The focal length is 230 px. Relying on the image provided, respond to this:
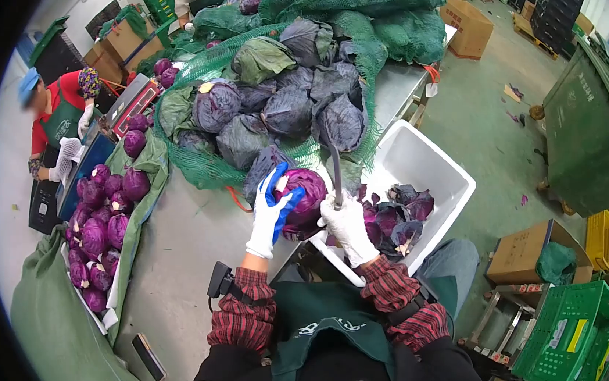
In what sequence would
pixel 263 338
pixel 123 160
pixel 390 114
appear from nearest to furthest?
pixel 263 338 < pixel 390 114 < pixel 123 160

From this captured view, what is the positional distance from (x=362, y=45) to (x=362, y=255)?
53.8 cm

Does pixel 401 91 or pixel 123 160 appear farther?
pixel 123 160

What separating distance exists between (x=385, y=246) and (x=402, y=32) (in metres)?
0.806

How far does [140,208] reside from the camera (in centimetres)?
60.4

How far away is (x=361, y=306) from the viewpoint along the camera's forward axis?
53.2 centimetres

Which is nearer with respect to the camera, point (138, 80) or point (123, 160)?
point (123, 160)

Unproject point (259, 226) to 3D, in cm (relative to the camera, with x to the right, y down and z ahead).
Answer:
(-8.3, 6.5, 40.5)

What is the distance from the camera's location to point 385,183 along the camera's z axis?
1038 millimetres

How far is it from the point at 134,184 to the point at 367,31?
2.760ft

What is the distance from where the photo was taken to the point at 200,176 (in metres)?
0.514

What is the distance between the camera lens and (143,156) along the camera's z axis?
0.730 metres

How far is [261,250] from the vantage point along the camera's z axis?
1.296 feet

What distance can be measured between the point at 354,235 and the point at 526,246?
3.764 ft

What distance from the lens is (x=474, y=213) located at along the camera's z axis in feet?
3.853

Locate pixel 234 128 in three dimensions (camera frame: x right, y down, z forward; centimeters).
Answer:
(-16.4, -14.3, 49.3)

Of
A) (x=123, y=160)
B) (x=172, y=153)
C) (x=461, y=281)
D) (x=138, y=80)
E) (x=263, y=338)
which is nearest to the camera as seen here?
(x=263, y=338)

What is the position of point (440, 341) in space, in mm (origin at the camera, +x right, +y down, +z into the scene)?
(216, 253, 259)

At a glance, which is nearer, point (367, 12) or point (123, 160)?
point (367, 12)

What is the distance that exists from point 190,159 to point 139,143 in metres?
0.430

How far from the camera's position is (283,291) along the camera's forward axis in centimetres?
56.0

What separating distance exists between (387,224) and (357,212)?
1.816ft

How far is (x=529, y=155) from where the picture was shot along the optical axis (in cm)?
120.0
